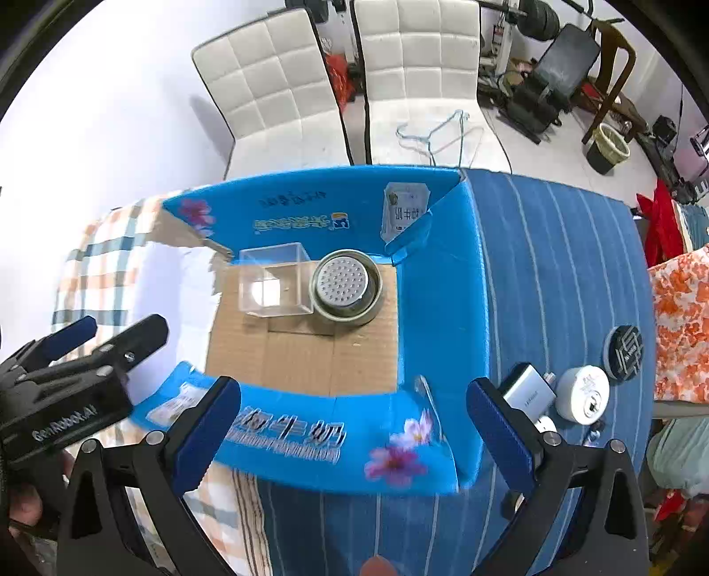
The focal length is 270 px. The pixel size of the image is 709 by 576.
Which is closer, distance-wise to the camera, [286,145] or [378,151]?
[378,151]

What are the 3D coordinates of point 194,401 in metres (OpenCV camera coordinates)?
(-0.172, 0.110, 0.250)

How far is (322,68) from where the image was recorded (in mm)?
615

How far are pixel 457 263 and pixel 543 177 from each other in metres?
1.374

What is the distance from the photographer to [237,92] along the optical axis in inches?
25.54

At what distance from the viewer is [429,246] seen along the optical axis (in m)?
0.242

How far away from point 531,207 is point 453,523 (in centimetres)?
40.9

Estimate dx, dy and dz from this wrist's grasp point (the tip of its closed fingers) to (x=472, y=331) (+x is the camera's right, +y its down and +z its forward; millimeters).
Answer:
(84, -15, 48)

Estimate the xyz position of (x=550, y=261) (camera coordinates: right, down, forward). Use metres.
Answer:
(0.249, -0.050, 0.273)

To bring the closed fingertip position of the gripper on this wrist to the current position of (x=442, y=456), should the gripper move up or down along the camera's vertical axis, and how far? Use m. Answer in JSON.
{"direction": "down", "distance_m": 0.082}

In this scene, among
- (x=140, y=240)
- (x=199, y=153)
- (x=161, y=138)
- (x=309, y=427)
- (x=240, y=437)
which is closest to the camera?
(x=240, y=437)

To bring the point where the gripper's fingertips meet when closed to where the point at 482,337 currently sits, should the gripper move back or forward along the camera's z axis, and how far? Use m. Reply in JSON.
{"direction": "forward", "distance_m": 0.039}

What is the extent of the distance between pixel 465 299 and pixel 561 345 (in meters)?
0.185

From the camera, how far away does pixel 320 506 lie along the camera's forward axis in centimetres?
25.2

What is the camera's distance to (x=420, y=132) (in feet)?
2.258

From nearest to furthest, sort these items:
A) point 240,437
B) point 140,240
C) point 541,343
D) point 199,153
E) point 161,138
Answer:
point 240,437 < point 541,343 < point 140,240 < point 161,138 < point 199,153

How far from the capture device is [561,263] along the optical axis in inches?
10.62

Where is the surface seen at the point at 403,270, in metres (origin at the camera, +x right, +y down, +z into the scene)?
(0.056, -0.032, 0.284)

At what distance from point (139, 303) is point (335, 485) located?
10.48 inches

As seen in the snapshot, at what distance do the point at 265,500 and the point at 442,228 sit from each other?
1.191 ft

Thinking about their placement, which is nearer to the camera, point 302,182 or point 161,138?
point 302,182

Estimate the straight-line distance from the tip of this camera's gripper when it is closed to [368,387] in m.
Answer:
0.151

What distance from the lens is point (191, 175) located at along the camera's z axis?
0.817 metres

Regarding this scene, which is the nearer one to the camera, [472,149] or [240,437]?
[240,437]

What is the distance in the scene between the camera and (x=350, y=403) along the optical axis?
0.851 ft

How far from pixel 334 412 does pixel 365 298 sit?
115 millimetres

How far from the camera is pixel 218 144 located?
36.72 inches
